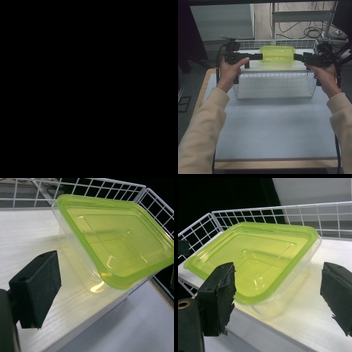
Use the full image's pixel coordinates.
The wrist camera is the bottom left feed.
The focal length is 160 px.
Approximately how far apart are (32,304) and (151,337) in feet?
1.380

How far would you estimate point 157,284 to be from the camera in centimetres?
54.2

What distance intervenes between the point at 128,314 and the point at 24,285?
1.294 ft

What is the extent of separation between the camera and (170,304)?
51.5 centimetres

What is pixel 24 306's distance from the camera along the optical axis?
7.8 cm

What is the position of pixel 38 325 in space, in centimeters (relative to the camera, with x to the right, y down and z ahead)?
(-2.4, 3.1, 8.3)

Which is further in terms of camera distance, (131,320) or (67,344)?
(131,320)

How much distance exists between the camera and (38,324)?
8.3 cm

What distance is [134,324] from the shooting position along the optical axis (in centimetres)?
40.7

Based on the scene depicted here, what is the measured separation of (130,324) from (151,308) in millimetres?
113

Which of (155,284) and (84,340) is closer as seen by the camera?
(84,340)

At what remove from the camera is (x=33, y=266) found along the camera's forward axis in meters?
0.087

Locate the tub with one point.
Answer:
(117,243)

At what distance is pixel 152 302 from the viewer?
48.5 centimetres

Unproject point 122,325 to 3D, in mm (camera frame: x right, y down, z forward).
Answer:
(90, 154, 391)

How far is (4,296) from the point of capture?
0.238 ft

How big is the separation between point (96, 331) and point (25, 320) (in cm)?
30.5
